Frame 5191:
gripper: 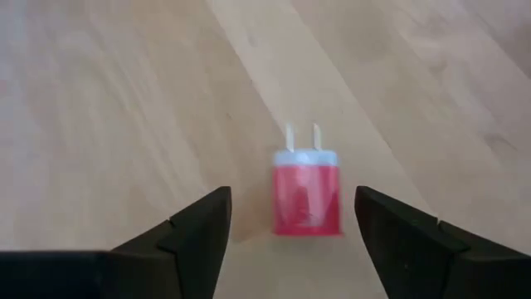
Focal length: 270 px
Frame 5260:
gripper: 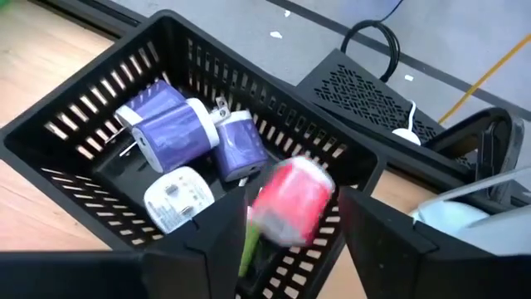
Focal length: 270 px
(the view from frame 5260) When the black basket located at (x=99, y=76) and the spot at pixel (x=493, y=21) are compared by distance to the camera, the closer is the black basket located at (x=99, y=76).
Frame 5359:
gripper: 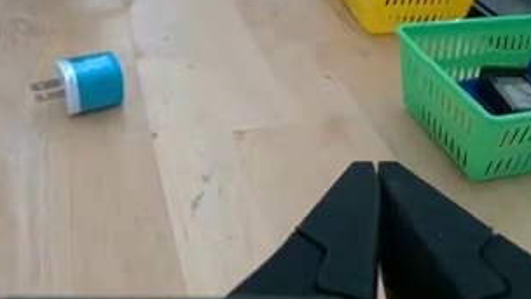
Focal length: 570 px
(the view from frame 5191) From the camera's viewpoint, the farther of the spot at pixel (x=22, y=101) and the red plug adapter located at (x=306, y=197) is the spot at pixel (x=22, y=101).
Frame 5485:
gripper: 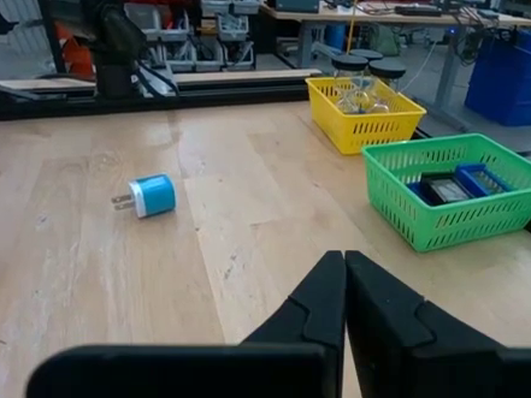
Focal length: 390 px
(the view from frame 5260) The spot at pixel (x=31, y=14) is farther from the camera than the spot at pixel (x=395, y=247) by fourteen centimetres.
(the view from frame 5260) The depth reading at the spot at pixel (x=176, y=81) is nineteen centimetres.
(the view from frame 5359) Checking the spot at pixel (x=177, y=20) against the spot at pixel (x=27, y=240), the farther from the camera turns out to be the spot at pixel (x=177, y=20).
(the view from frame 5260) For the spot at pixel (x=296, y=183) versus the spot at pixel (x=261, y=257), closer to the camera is the spot at pixel (x=296, y=183).
